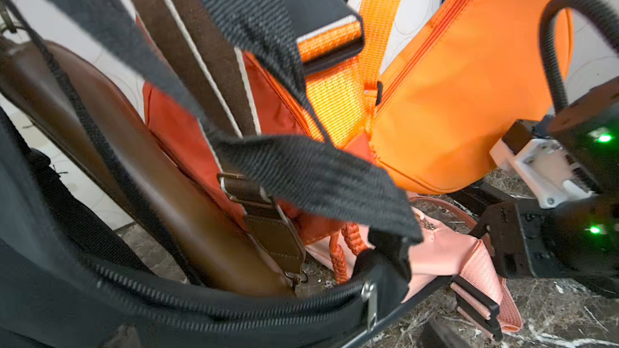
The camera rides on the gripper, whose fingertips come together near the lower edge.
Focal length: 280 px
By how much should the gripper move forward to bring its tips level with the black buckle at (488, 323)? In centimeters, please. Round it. 14
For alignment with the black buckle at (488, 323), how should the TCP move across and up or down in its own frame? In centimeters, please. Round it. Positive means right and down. [22, 17]
